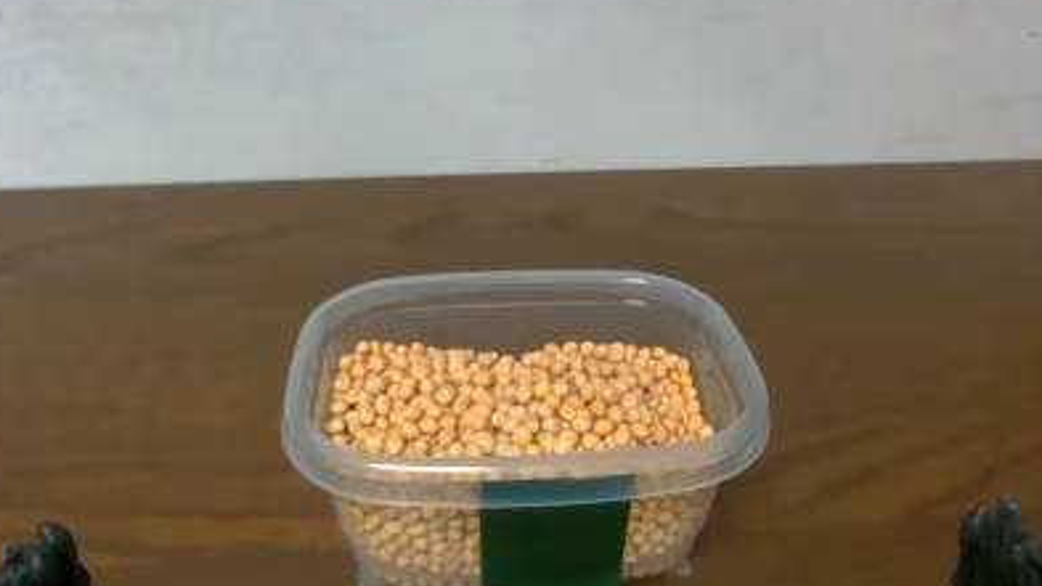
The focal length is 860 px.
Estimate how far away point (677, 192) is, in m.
0.589
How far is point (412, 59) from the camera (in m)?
0.571
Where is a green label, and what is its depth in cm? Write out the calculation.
Position in the image: (550, 542)
Opposite edges: (483, 539), (624, 539)
Span in pixels = 624 - 483 = 141 px
Actual span ≈ 4.5 cm
Depth = focal length · actual span / span in pixels = 860 · 4.5 / 141 = 27.4 cm
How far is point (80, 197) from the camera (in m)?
0.593
